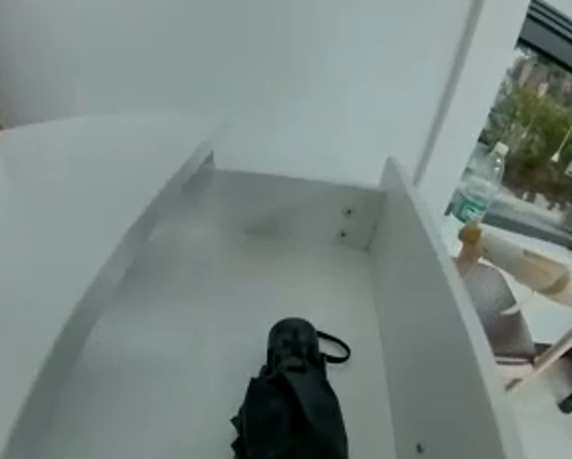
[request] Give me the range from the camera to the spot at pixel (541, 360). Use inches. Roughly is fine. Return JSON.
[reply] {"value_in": 20}
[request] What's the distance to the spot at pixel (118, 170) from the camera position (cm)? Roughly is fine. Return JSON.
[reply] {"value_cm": 22}
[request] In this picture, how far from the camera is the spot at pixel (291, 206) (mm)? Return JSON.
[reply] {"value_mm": 362}
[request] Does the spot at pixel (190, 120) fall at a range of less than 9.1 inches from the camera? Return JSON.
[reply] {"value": false}
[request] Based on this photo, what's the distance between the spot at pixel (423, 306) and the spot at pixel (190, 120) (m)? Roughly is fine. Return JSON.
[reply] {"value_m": 0.29}
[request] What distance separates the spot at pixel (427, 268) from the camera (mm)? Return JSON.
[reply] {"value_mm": 206}
